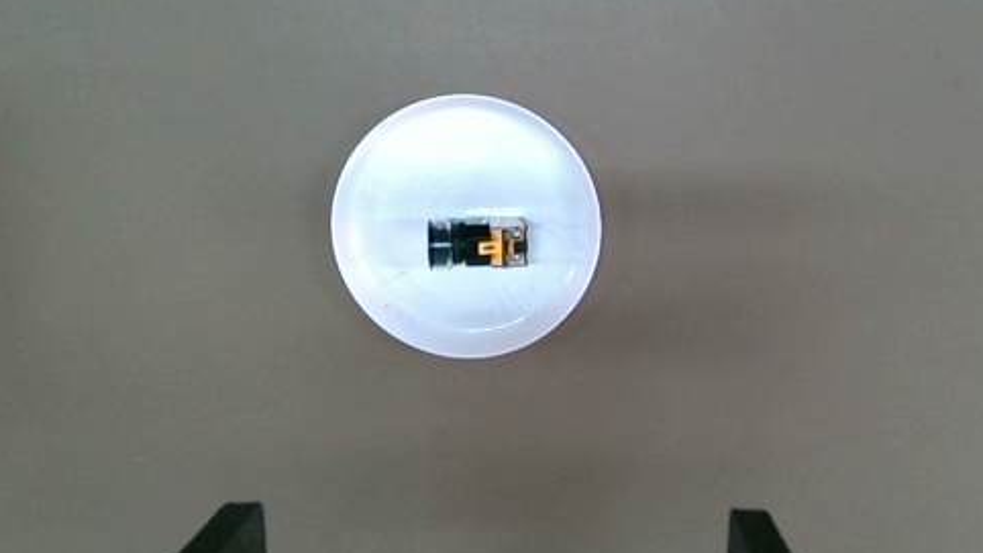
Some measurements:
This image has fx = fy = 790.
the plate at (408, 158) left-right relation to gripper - left
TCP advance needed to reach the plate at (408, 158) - 397 mm
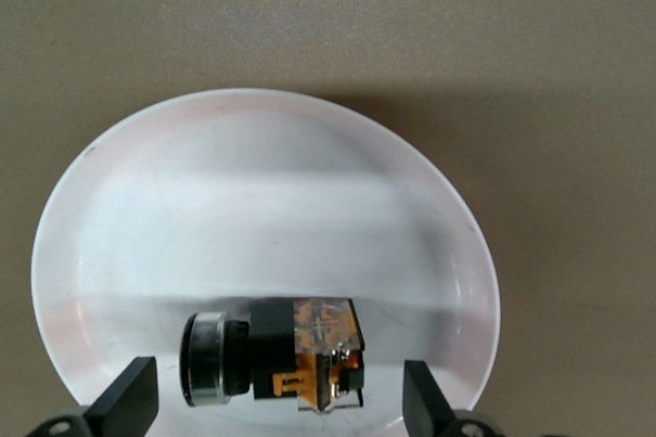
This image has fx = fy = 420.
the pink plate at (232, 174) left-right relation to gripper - left
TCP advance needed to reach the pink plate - 9 mm
